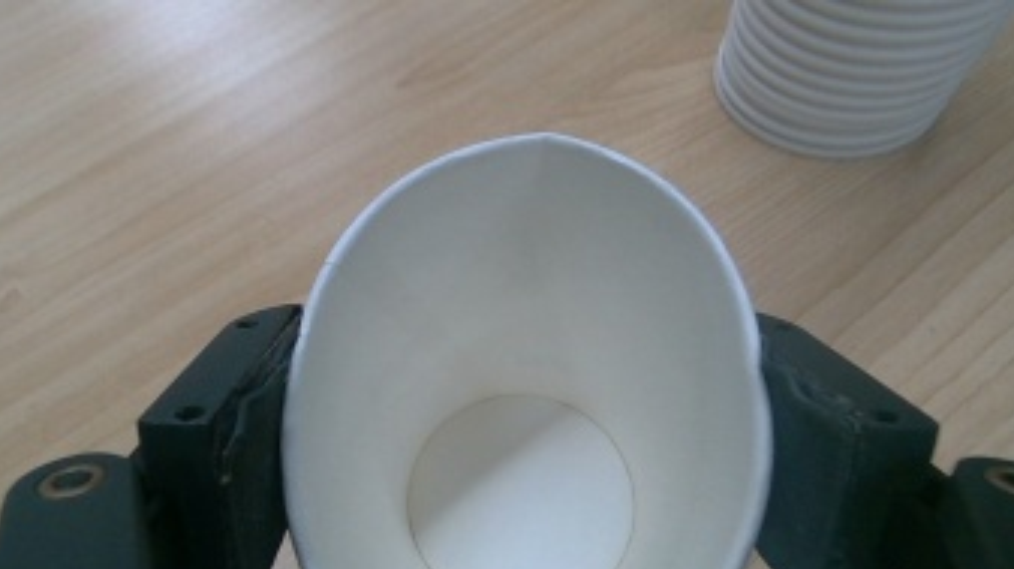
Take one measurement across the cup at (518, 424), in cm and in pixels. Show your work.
Real span ≈ 6.7 cm
Opposite edges: (284, 424), (768, 424)
Apparent span = 768 − 284 = 484 px
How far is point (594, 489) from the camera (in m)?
0.136
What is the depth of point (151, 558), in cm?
6.2
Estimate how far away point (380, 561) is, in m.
0.106
